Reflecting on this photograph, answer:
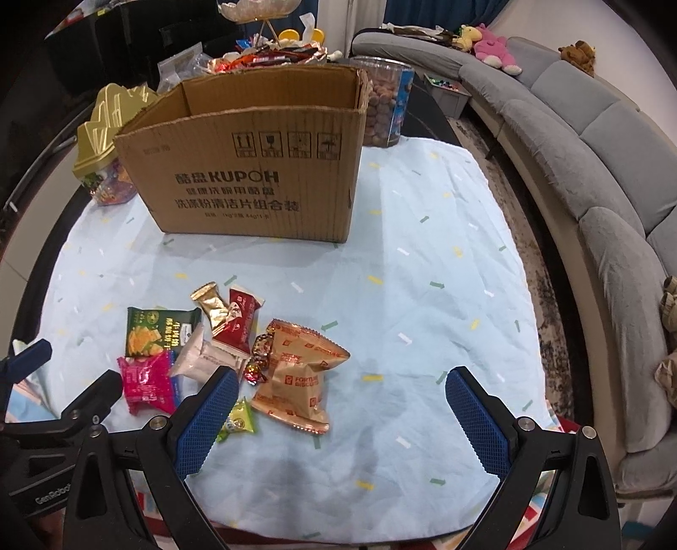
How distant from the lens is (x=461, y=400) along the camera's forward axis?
93 mm

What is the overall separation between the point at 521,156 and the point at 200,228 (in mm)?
1193

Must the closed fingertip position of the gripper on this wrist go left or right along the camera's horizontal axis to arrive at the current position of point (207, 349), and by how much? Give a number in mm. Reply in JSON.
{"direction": "left", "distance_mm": 106}

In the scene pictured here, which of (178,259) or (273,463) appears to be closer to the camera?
(273,463)

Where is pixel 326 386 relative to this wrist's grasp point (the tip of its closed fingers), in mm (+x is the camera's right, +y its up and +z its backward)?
(-15, -43, -78)

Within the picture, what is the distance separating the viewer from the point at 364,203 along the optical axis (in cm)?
30.6

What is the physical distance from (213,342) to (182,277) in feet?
0.339

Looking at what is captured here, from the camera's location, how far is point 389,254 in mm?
272

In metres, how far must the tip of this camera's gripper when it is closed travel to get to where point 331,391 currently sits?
0.090

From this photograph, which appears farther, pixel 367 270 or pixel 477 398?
pixel 367 270

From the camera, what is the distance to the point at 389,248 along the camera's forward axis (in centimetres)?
27.6

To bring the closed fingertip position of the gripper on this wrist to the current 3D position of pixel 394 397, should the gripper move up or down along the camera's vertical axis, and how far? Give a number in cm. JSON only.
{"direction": "down", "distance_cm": 5.4}

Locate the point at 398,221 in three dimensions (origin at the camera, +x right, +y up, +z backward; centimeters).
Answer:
(6.7, 8.3, -29.6)

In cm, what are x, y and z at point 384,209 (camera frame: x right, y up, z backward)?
(5.1, 9.9, -30.3)

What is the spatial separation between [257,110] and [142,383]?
235mm

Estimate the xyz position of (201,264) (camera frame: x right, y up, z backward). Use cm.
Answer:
(-15.4, 3.0, -25.4)

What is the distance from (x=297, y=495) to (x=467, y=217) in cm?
36.4

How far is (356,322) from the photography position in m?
0.236

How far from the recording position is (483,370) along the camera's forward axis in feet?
0.717

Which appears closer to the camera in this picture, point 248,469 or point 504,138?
point 248,469

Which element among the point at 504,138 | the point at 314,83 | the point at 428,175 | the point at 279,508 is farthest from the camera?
the point at 504,138

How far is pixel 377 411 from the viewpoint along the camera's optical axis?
0.655 feet

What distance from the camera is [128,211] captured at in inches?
11.38

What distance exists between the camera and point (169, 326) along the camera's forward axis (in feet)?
0.662

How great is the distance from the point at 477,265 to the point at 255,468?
0.307 meters

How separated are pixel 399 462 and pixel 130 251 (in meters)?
0.388

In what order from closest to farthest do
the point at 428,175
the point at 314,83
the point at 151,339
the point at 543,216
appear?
the point at 151,339
the point at 314,83
the point at 428,175
the point at 543,216
